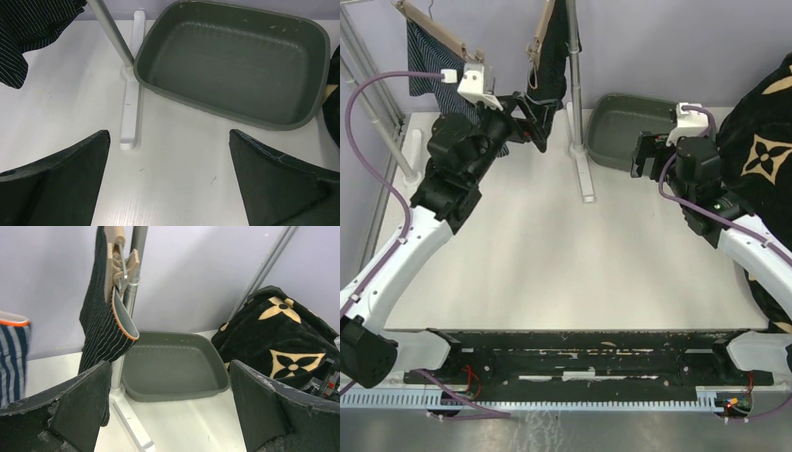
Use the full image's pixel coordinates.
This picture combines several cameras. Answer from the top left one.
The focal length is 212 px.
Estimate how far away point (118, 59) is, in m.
0.531
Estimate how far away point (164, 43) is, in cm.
51.5
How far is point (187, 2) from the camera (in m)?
0.493
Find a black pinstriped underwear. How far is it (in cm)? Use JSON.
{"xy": [5, 26], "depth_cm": 26.7}
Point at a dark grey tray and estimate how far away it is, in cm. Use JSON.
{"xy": [238, 60], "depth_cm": 47.6}
